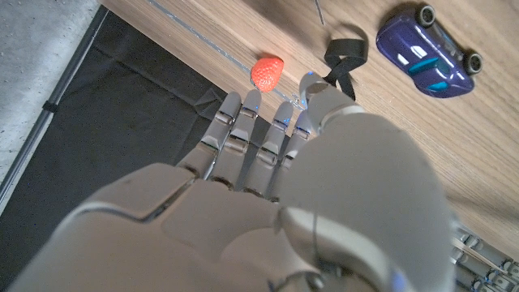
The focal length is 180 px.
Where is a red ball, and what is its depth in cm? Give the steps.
Location: (267, 71)
Endpoints: (253, 66), (279, 79)
Span in the image = sqrt((279 - 253)^2 + (79 - 66)^2) = 29 px
Actual span: about 3.7 cm
Depth = focal length * actual span / span in the image = 180 * 3.7 / 29 = 23.0 cm
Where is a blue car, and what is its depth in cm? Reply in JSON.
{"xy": [430, 53], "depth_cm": 11.1}
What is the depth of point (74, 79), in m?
0.535
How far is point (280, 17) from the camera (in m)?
0.172
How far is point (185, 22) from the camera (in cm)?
29.7
